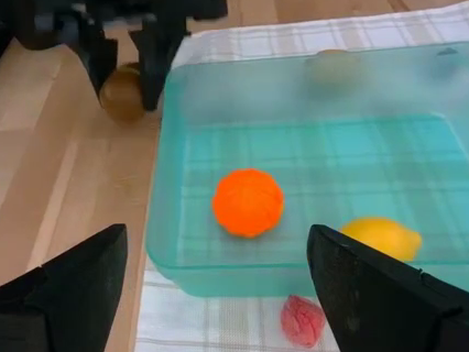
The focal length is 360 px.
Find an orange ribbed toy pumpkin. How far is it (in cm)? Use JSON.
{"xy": [248, 198], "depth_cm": 25.3}
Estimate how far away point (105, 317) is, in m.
0.086
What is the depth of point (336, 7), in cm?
46.1
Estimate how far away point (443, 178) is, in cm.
28.1
